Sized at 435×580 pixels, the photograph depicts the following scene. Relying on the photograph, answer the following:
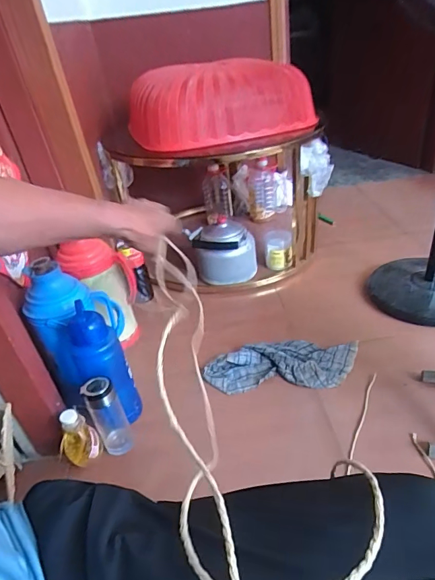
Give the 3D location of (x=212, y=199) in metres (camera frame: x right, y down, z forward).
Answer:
(-0.016, -0.391, 1.842)

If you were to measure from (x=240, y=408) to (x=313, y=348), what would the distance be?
0.26 m

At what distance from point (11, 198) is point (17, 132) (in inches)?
28.72

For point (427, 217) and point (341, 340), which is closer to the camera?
point (341, 340)

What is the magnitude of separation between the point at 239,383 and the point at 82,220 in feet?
2.12

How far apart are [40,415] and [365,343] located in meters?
0.83

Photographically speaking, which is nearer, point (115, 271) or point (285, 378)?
point (285, 378)

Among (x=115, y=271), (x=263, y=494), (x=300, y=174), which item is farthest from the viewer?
(x=300, y=174)

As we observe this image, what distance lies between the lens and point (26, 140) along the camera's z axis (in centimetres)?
108.0

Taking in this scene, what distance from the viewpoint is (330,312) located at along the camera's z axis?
126.5cm

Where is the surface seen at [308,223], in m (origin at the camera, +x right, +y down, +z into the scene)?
(0.350, -0.248, 1.559)

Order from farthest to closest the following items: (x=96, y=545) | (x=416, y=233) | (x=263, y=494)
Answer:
(x=416, y=233), (x=263, y=494), (x=96, y=545)

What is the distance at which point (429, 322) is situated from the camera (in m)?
1.11

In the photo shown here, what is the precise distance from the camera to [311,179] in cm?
131.2

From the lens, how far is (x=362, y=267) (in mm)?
1443

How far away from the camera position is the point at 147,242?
24.13 inches

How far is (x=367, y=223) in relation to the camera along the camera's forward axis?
177.6 cm

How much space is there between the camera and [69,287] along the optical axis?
919mm

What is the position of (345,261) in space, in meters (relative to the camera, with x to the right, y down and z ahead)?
(0.482, -0.105, 1.519)

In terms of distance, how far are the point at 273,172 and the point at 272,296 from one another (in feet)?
2.18

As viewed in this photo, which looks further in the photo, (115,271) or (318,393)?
(115,271)

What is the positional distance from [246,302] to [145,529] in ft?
3.52

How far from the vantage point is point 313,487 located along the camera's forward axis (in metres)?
0.31
